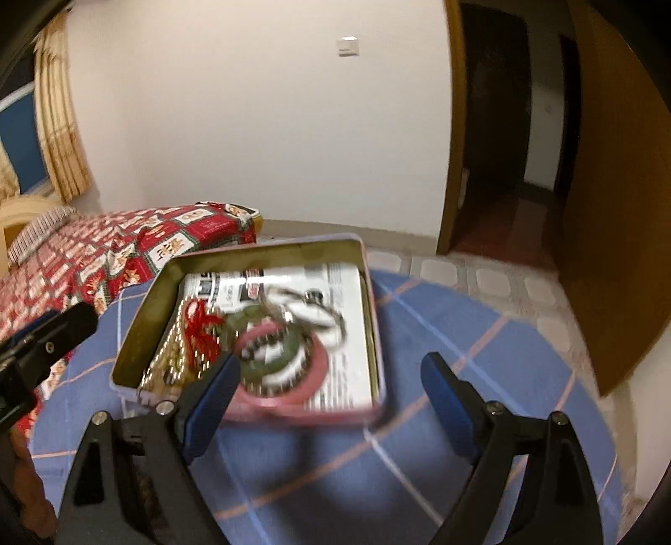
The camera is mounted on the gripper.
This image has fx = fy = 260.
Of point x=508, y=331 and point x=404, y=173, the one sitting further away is point x=404, y=173.
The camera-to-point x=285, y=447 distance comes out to 142 mm.
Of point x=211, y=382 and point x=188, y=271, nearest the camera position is point x=211, y=382.
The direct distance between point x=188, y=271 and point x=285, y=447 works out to 202 mm.
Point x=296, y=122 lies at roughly 1055 mm from the camera.
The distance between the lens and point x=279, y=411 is 120 mm.
